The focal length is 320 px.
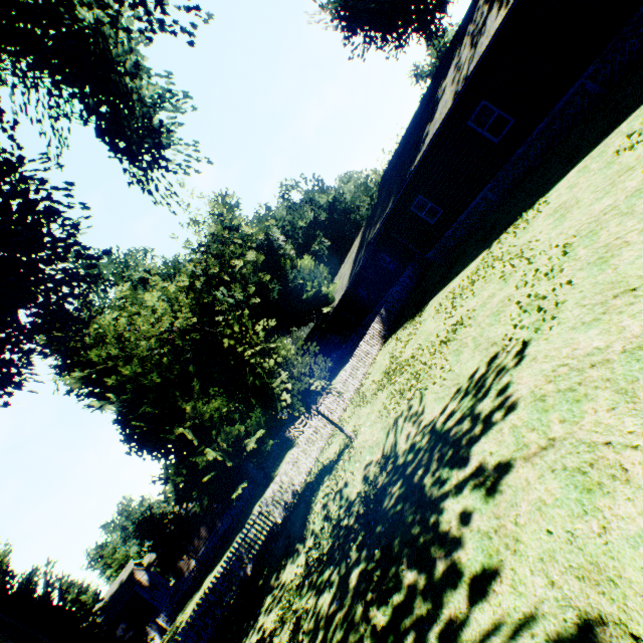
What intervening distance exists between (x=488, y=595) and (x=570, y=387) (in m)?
2.72

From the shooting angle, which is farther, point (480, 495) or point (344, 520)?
point (344, 520)

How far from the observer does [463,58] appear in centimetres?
1341

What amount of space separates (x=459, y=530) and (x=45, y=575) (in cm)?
2632

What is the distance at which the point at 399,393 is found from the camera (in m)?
10.8

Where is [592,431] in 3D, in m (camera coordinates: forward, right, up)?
(3.62, 3.05, -1.24)

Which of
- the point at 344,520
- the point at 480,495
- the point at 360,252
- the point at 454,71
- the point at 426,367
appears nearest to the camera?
the point at 480,495

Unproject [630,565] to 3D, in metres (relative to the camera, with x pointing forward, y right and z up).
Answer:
(2.58, 2.48, -1.95)

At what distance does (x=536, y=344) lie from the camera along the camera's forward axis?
224 inches

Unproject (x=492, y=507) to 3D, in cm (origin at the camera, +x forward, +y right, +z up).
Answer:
(423, 225, -245)

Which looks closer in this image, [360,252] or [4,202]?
[4,202]

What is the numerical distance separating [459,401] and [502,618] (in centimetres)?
424

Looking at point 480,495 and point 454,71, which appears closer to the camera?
point 480,495

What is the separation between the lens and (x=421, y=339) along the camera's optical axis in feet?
42.4

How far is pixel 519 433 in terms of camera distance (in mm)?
4637

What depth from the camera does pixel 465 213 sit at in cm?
1711

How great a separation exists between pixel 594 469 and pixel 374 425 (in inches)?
325

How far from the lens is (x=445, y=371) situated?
29.2 ft

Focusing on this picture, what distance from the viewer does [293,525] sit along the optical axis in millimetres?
12297

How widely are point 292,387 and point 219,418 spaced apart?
18.3 meters

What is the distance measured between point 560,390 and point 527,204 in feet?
31.8

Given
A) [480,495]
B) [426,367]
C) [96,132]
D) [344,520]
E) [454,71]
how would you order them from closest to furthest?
[480,495] < [344,520] < [426,367] < [454,71] < [96,132]

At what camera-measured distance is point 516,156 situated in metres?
14.2
